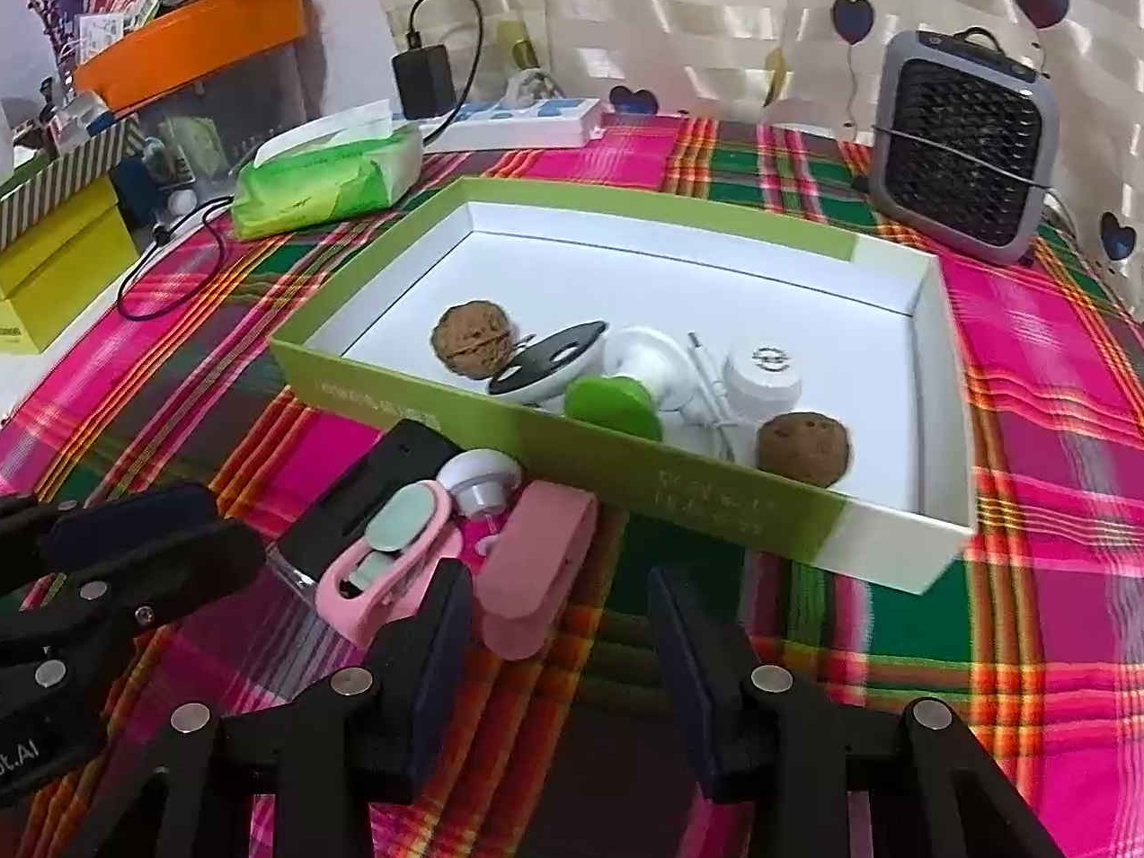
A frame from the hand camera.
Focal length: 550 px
camera depth of the pink case near (525, 580) (m) = 0.135
the pink case near (525, 580) grasp width (m) = 0.023
farthest of the white cap near (760, 374) and the grey mini heater = grey mini heater
the green tissue pack distance from lens (m) = 0.329
depth to the green-sided box (m) = 0.271
